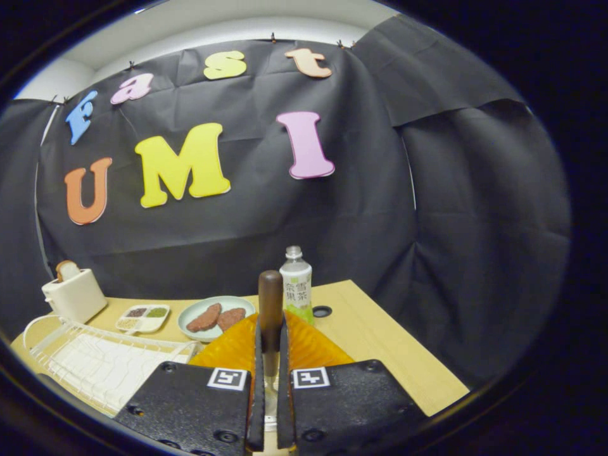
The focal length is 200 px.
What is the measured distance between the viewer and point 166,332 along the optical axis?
1.142 feet

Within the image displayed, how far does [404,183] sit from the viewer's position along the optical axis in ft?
2.46

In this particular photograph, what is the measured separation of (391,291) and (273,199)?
65.2 cm

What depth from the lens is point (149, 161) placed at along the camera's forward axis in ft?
1.77

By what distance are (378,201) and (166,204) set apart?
769 millimetres

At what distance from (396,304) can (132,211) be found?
1169 mm

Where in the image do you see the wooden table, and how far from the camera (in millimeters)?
(367, 335), 355 millimeters

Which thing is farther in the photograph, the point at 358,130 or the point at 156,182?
the point at 358,130

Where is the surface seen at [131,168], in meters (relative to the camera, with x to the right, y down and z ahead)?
(-0.621, -0.265, 0.518)

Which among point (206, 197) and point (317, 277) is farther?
point (317, 277)

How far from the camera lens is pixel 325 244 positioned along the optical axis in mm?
716

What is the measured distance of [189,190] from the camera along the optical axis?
23.48 inches

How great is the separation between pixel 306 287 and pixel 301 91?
2.638ft

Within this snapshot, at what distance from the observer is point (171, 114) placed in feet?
1.75

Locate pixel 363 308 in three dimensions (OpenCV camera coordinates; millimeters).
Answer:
(159, 233, 471)

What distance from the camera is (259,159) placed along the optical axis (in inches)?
25.25

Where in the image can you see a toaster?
[75, 292]

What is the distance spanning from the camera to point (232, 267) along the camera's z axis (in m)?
0.65
